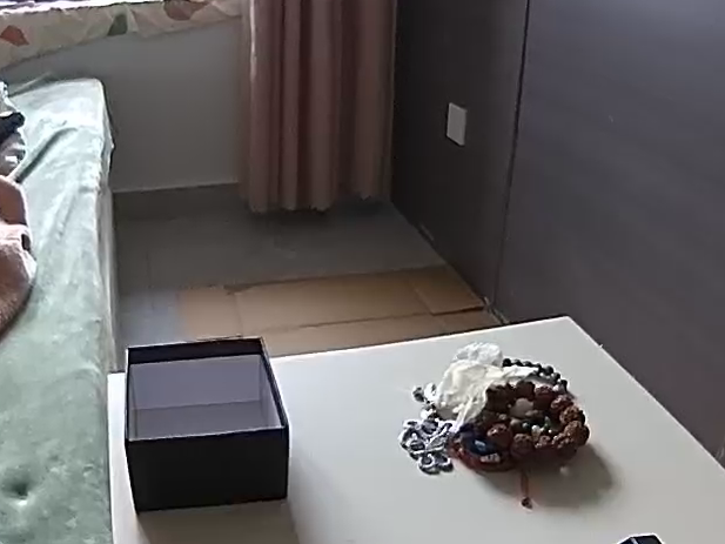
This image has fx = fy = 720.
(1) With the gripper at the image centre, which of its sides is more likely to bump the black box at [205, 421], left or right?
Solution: left
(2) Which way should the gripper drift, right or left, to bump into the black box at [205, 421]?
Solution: left
